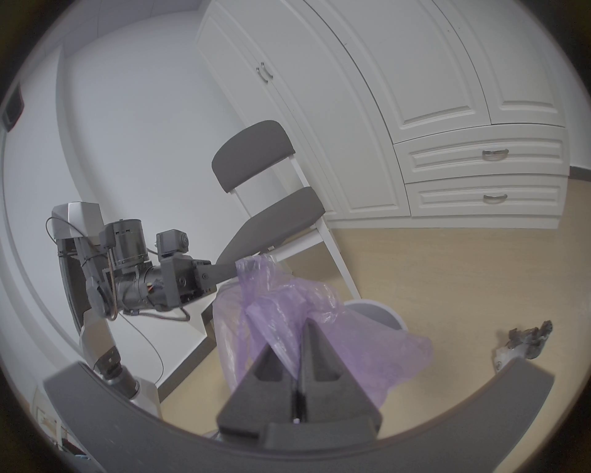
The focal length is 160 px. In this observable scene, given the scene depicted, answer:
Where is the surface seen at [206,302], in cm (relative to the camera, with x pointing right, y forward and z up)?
(-63.5, 100.5, -46.5)

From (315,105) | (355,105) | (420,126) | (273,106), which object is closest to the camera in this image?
(420,126)

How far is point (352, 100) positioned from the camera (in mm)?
503

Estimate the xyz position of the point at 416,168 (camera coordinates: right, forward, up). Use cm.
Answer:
(50.3, 53.1, 28.4)

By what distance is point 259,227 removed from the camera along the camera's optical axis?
553 millimetres

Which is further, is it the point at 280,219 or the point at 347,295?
the point at 347,295

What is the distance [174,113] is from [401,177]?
1.452 m

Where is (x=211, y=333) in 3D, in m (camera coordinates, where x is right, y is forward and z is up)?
(-0.517, 0.828, -0.595)

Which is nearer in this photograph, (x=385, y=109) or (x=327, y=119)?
(x=385, y=109)

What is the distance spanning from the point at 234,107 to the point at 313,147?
675 mm

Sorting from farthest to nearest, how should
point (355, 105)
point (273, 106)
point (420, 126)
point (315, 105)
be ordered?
1. point (273, 106)
2. point (315, 105)
3. point (355, 105)
4. point (420, 126)

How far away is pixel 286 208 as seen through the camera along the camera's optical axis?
564 millimetres

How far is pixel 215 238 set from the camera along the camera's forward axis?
3.472 feet

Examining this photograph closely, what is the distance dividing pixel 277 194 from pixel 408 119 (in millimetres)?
1105

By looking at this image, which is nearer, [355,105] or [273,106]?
[355,105]

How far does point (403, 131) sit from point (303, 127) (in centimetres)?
48.4

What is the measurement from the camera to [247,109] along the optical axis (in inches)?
32.52

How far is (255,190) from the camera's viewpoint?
124.6 cm

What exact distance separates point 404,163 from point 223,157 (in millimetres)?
803

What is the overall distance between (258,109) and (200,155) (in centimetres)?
50.8

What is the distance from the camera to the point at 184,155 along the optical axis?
2.868ft

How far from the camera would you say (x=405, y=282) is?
547 mm

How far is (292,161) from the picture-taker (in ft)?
2.240
